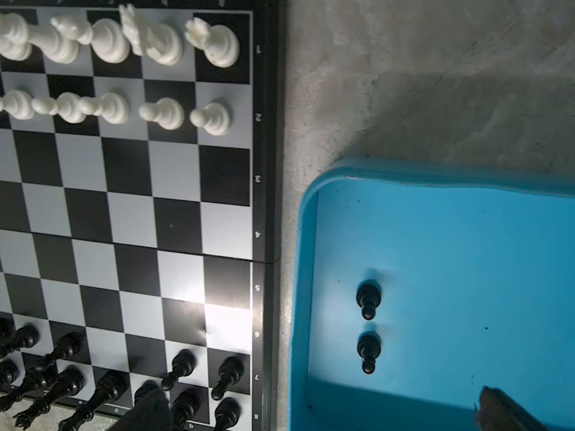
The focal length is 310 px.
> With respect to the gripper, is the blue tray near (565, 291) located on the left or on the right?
right
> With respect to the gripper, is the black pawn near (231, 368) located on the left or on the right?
left
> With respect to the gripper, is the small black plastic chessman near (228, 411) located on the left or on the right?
left
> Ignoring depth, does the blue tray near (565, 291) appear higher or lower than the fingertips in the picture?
higher
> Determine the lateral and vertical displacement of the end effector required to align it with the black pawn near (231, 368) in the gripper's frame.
left: 5.9 cm, then down: 8.7 cm
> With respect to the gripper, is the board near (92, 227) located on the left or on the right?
left
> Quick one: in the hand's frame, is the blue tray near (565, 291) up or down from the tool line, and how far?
down: 2.6 cm
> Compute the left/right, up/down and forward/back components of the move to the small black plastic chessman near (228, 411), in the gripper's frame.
left: 6.4 cm, then down: 12.0 cm, then forward: 8.2 cm
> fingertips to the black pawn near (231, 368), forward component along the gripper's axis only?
8.8 cm
